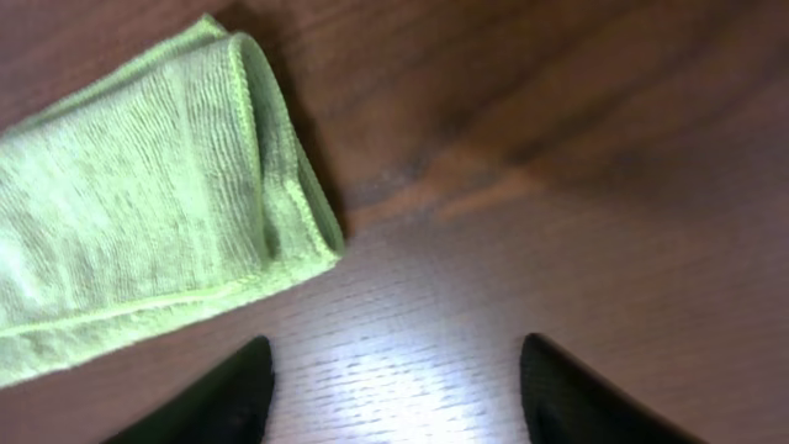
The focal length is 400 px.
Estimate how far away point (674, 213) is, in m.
0.138
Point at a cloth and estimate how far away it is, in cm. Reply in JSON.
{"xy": [168, 221], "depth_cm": 15.8}
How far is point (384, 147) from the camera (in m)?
0.154
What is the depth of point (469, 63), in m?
0.143
